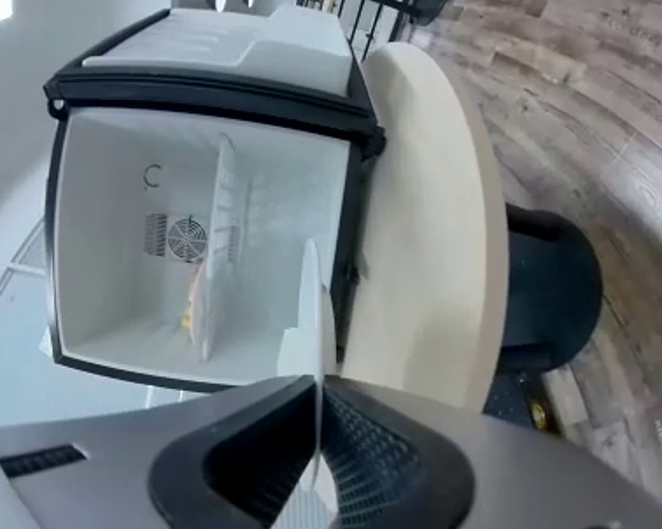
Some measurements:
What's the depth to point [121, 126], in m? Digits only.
0.307
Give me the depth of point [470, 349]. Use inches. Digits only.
6.8
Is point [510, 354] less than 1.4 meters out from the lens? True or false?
true
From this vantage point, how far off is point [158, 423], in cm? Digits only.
6.0
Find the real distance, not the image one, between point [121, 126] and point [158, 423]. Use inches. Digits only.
17.5
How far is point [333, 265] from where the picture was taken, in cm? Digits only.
37.6
